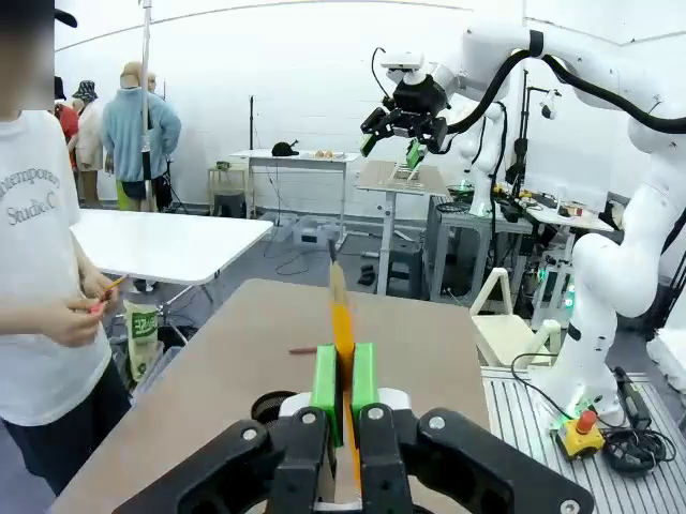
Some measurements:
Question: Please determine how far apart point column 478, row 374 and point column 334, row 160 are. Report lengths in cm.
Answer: 288.4 cm

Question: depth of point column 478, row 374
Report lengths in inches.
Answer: 28.5 in

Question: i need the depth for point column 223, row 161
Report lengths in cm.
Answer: 417.2 cm

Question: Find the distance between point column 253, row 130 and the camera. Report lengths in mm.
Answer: 4175 mm

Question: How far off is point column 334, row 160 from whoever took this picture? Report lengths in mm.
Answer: 3346 mm

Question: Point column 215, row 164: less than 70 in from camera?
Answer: no

